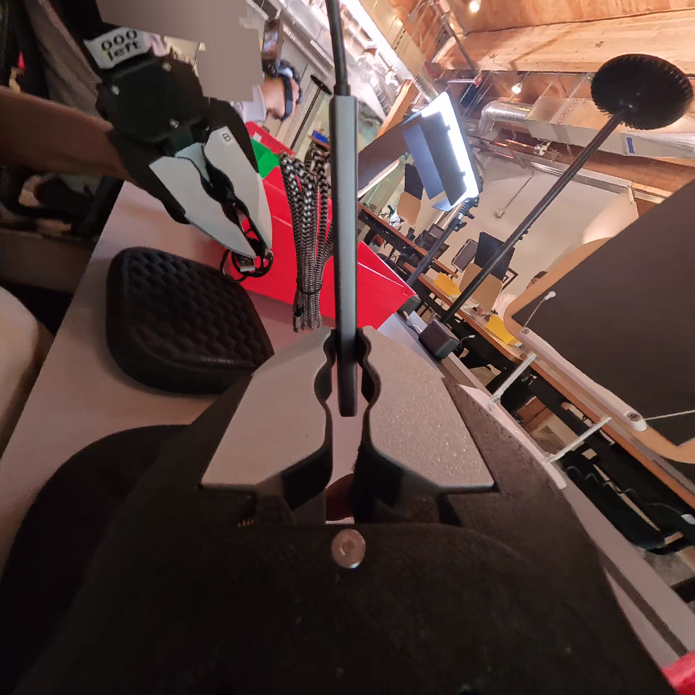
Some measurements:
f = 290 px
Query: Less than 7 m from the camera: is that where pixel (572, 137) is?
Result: yep
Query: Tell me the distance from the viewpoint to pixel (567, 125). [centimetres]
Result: 301.6 cm
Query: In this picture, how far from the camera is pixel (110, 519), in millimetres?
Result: 120 mm
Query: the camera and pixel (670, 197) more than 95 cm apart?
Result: nope
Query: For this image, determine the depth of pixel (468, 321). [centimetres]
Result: 190.0 cm
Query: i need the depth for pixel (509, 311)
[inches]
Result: 22.4 in
